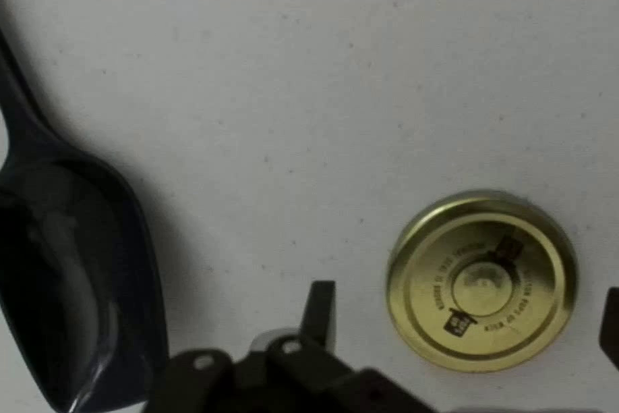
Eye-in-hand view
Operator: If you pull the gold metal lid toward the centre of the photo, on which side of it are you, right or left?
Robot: Left.
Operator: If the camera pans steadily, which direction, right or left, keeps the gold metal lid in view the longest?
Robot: Right.
